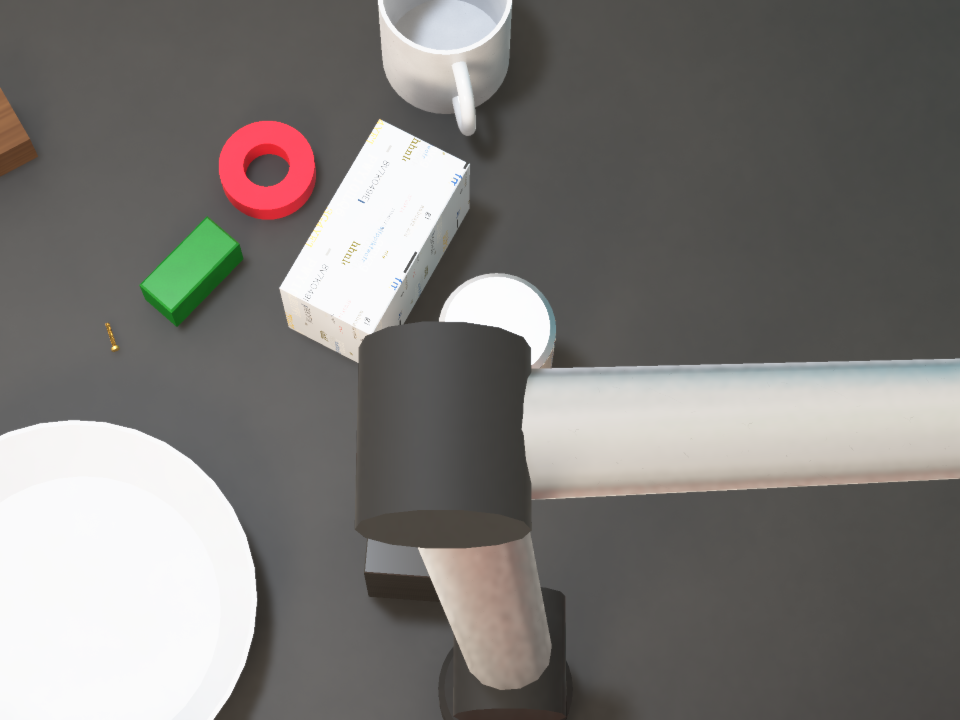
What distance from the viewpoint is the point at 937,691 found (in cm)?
143.3

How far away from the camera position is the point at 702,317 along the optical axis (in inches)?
59.34

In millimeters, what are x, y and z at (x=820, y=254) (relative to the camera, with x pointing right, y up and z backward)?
(234, 72, -1521)

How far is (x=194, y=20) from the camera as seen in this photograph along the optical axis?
5.149 feet

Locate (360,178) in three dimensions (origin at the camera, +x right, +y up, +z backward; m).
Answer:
(-0.078, 0.118, -1.446)

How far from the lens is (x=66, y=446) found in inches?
56.96

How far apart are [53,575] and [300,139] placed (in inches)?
13.35

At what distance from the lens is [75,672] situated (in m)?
1.428

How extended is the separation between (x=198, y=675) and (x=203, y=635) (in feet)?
0.086

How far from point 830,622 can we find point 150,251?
1.709ft

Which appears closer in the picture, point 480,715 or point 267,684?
point 480,715

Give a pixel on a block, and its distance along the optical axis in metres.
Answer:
(191, 271), 1.479 metres

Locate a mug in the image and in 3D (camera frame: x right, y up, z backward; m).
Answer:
(446, 70), at (-0.022, 0.193, -1.481)

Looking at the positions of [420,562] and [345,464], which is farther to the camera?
[345,464]

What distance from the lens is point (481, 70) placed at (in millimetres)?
1498

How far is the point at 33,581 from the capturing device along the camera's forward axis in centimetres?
144.5

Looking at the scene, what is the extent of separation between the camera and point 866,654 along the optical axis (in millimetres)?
1440

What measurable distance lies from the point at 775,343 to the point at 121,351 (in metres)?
0.442
